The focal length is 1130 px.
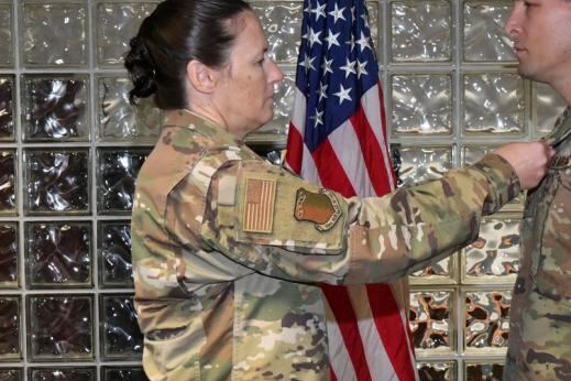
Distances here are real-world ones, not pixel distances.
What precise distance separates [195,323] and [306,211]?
259 mm

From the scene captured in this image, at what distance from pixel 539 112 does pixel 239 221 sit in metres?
1.87

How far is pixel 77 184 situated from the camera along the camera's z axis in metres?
3.43

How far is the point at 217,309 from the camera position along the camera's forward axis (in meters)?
1.81

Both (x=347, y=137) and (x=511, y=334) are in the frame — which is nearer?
(x=511, y=334)

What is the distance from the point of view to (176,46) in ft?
6.21

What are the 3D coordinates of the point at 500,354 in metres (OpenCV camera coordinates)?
(0.65, 0.50, 3.39)

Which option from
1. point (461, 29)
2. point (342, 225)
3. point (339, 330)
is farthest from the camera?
point (461, 29)

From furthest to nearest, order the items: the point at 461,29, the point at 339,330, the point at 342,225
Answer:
1. the point at 461,29
2. the point at 339,330
3. the point at 342,225

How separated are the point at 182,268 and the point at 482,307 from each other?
1791 millimetres

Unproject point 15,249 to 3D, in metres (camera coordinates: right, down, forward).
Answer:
(-0.81, 0.18, 3.44)

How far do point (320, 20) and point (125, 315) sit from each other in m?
1.17

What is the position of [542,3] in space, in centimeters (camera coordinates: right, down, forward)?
(45, -32, 197)

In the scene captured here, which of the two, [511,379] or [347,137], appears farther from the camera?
[347,137]

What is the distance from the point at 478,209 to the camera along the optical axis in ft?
5.88

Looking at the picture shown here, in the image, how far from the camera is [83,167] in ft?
11.3

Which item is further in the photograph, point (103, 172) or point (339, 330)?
point (103, 172)

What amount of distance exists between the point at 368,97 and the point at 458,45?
2.42ft

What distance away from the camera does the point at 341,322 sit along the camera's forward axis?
264cm

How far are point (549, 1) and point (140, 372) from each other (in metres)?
1.93

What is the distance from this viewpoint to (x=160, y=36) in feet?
6.24

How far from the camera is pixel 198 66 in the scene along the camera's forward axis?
1.89 meters

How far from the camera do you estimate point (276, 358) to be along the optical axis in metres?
1.78
